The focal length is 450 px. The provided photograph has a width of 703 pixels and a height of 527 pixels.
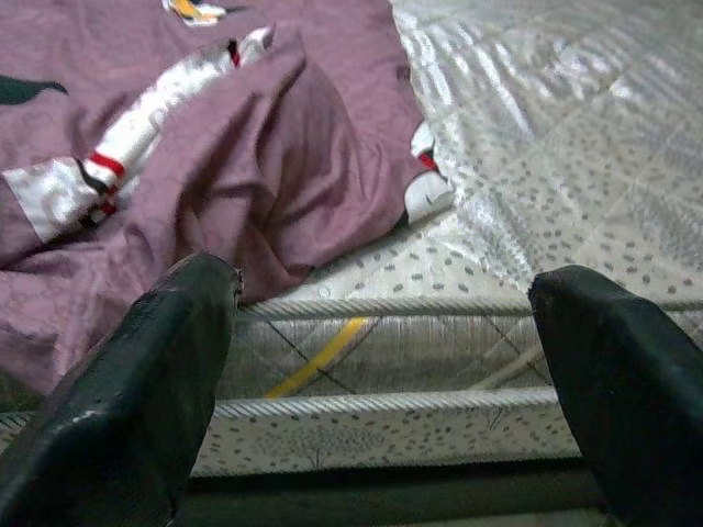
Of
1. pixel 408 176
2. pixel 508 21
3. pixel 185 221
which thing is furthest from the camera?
pixel 508 21

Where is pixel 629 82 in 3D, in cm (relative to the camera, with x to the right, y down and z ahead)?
(36.0, -23.1, 58.7)

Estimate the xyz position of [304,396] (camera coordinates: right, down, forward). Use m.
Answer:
(-0.033, 0.094, 0.307)

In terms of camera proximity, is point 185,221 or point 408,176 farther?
point 408,176

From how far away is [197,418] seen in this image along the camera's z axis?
0.077m

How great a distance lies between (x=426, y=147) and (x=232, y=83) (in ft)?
0.656

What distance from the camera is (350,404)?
0.314 metres

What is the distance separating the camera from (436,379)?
314 mm

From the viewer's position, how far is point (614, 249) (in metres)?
0.355

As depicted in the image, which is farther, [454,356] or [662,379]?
[454,356]

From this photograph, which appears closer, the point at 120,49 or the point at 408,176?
the point at 408,176

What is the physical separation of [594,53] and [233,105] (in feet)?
2.030

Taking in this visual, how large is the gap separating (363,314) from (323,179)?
0.100 m

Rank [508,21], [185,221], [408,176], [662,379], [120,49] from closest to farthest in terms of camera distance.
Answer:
[662,379], [185,221], [408,176], [120,49], [508,21]

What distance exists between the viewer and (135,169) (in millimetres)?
290

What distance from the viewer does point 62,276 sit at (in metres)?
0.257

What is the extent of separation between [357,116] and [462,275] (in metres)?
0.195

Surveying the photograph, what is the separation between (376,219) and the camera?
32.5cm

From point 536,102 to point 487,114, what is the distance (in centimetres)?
7.5

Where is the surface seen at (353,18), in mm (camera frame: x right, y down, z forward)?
(-1, -336, 623)

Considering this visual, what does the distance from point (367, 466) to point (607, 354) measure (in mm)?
378

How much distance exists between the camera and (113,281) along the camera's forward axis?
0.213m

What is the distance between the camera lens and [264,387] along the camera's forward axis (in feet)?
0.985
